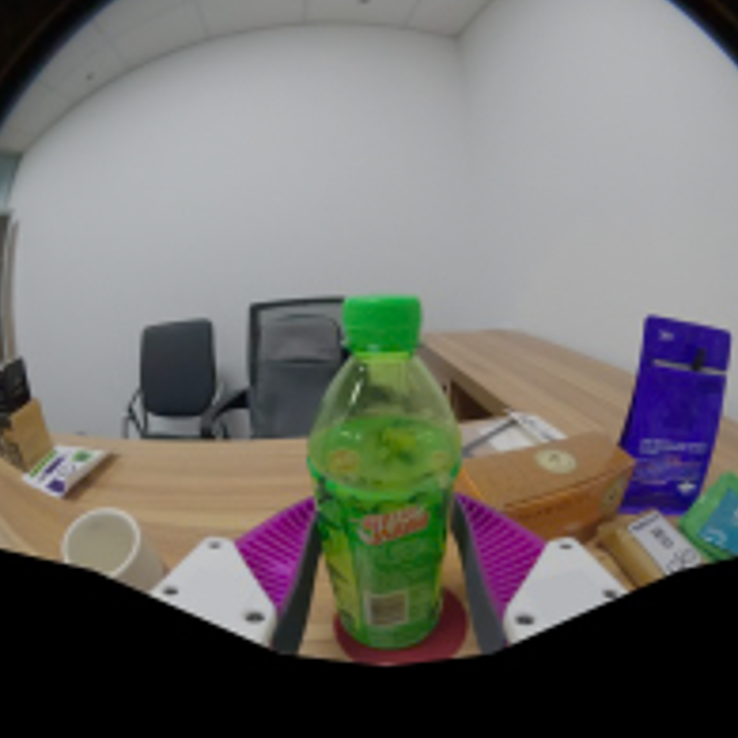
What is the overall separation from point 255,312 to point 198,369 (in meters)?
0.35

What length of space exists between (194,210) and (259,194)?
12.82 inches

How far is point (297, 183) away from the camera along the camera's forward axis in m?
1.31

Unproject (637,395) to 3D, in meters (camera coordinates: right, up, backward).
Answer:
(0.246, -0.026, -0.228)

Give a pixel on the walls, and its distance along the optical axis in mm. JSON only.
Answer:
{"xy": [266, 153], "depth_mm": 1248}

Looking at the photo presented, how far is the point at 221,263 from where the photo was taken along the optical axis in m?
1.35

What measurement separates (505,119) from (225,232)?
1370 mm

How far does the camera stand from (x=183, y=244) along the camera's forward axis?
129.7cm

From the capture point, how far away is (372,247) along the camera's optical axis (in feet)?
4.74

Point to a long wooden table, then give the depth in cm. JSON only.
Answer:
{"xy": [191, 493], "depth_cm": 31.2}

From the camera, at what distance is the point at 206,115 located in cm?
112.0

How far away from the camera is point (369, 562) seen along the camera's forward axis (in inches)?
4.57

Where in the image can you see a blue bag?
(675, 414)

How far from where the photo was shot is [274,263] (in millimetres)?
1396

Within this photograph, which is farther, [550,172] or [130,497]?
[550,172]

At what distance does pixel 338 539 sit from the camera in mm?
118

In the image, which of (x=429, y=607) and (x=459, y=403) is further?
(x=459, y=403)

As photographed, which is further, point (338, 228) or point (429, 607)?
point (338, 228)

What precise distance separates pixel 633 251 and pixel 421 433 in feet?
3.05

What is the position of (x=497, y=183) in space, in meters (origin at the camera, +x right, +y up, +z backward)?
(0.566, 0.835, -1.232)
